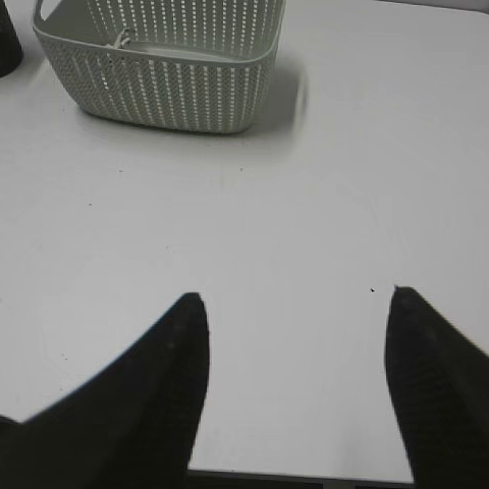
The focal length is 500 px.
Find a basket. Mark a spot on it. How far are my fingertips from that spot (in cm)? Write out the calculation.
Where the fingertips would meet: pixel (300, 330), depth ≈ 12.1 cm
Basket: pixel (184, 65), depth ≈ 39.6 cm
Forward = object depth - fingertip depth = 39.6 - 12.1 = 27.5 cm
Right of the fingertips ≈ -9.4 cm
Down from the fingertips ≈ -15.1 cm
Straight-line distance = √(forward² + right² + down²) = √(27.5² + (-9.4)² + (-15.1)²) = 32.8 cm
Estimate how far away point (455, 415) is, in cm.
7.7
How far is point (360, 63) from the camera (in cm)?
56.2
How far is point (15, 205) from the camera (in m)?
0.401
